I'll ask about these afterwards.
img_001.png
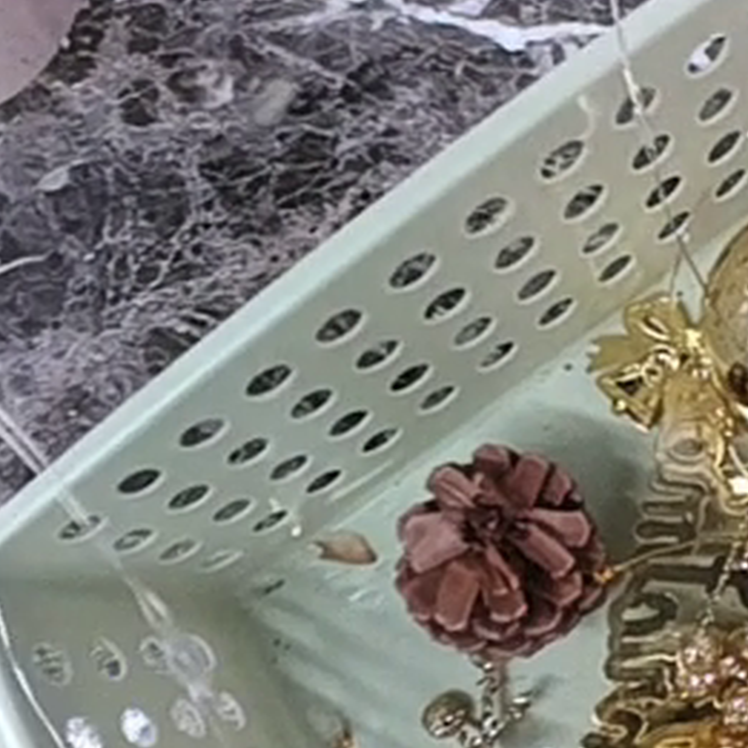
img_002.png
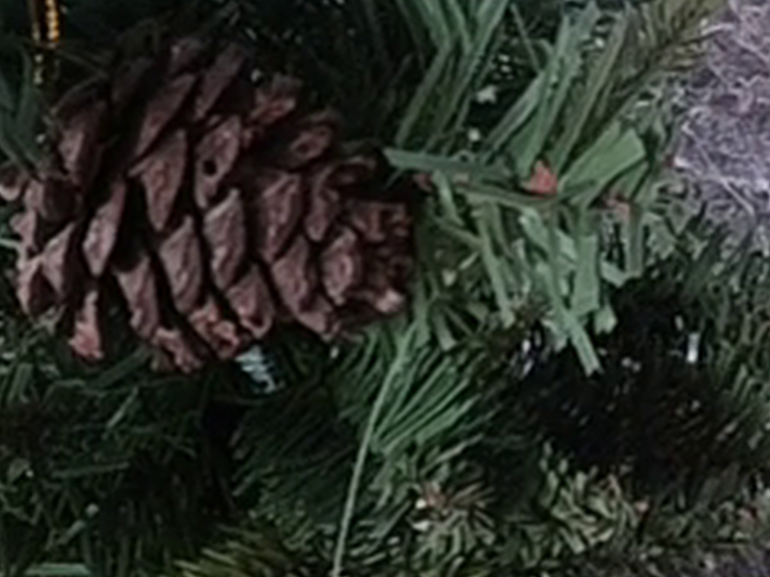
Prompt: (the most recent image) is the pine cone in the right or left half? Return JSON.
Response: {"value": "left"}

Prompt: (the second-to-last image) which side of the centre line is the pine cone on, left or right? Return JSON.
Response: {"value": "right"}

